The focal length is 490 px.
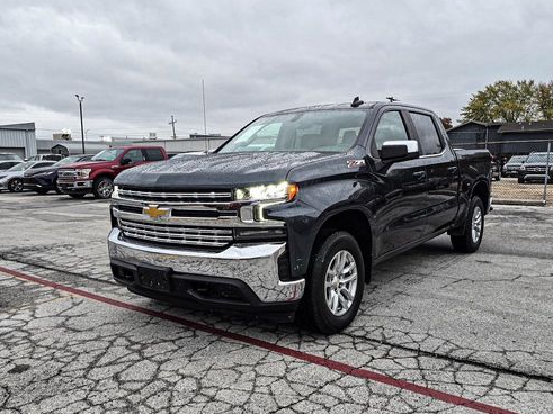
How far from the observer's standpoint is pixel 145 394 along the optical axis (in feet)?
9.50

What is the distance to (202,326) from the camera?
3.97 metres

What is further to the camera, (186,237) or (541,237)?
(541,237)

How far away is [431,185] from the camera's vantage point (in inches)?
208

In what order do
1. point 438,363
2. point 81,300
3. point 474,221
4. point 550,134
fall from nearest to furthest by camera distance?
1. point 438,363
2. point 81,300
3. point 474,221
4. point 550,134

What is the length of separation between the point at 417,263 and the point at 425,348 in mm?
2764

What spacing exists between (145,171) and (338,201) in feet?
5.06

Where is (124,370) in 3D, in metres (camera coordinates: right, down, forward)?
(-1.01, 1.09, 3.22)

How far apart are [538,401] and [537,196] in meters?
15.1

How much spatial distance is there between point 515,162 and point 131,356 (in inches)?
1172

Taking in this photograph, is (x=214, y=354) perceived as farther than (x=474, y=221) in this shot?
No

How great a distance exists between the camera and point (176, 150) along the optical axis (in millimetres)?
61144

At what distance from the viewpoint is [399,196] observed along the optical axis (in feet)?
15.0

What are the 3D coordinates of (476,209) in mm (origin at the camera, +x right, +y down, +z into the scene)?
(2789, 40, 6743)

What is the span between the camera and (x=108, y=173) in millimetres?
17272

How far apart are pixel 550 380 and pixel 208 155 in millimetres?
3230

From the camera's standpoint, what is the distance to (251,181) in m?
3.31

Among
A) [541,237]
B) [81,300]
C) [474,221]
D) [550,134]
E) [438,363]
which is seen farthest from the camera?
[550,134]

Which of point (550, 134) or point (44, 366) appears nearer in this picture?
point (44, 366)

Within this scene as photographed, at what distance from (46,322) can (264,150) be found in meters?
2.47

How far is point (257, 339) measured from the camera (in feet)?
12.1

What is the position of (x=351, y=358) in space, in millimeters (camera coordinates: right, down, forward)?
(521, 1046, 3323)

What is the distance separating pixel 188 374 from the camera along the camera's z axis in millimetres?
3141
